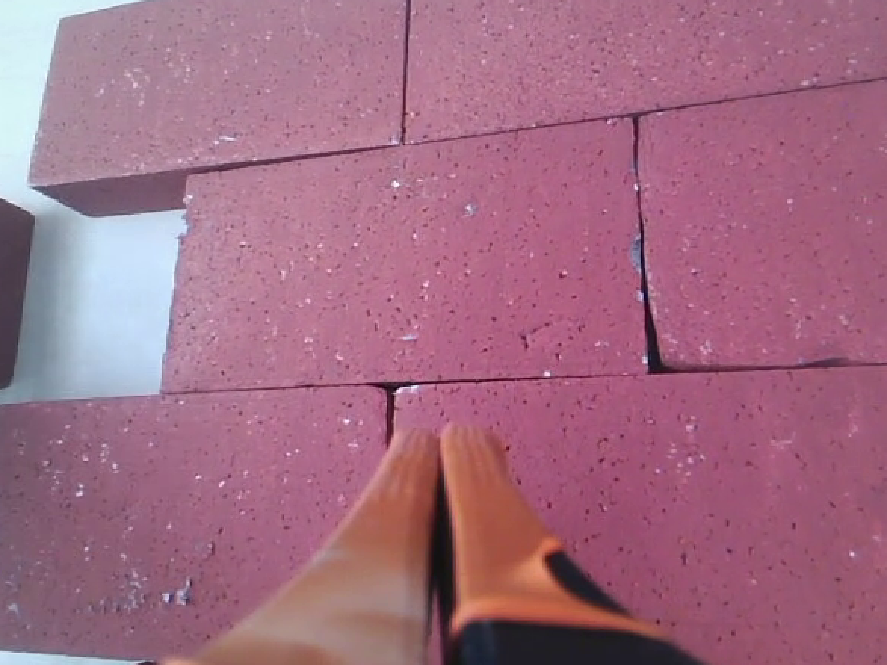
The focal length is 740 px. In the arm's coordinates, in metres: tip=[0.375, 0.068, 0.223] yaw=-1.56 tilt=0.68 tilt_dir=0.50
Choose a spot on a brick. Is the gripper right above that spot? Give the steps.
Brick: pixel (789, 213)
Spot straight below the gripper: (604, 472)
Gap right in the picture ~ 0.076 m
Gap up in the picture ~ 0.104 m
Picture right, in the arm's axes = (cos(yaw), sin(yaw)) = (cos(-1.56), sin(-1.56)) = (0.011, -1.000)
Picture up, in the arm's axes = (-sin(yaw), cos(yaw)) = (1.000, 0.011)
Move = gap right * picture right + gap up * picture up = 0.076 * (0.011, -1.000) + 0.104 * (1.000, 0.011) = (0.105, -0.075) m
Goal = tip + move = (0.375, 0.068) + (0.105, -0.075) = (0.480, -0.007) m
Distance to move = sqrt(0.105**2 + (-0.075)**2) = 0.129 m
Lined up (within 0.02 m)? 0.129 >= 0.02, so no
